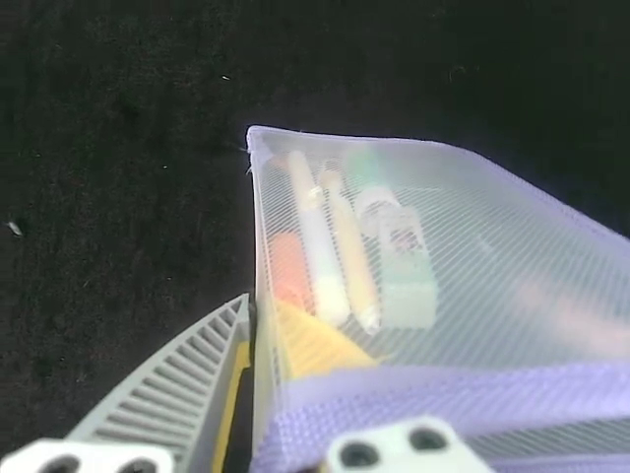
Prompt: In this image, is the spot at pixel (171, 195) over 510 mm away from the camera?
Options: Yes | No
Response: No

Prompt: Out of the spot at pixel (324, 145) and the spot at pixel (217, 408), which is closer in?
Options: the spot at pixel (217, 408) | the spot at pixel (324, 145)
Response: the spot at pixel (217, 408)

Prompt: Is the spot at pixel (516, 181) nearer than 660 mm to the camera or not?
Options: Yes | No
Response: Yes

